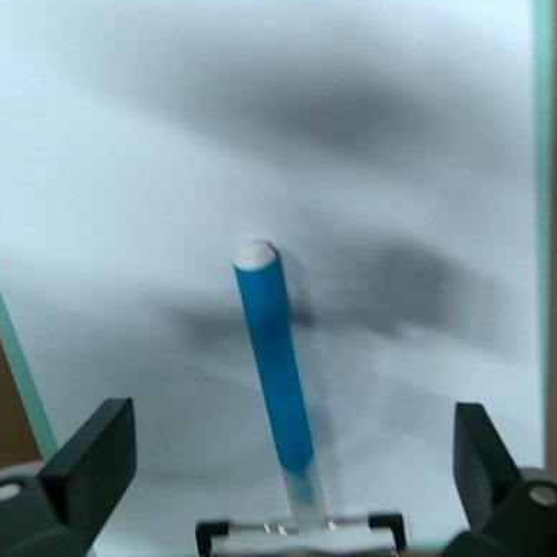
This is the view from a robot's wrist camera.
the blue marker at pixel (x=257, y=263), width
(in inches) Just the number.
0.6

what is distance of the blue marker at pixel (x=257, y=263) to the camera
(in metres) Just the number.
0.201

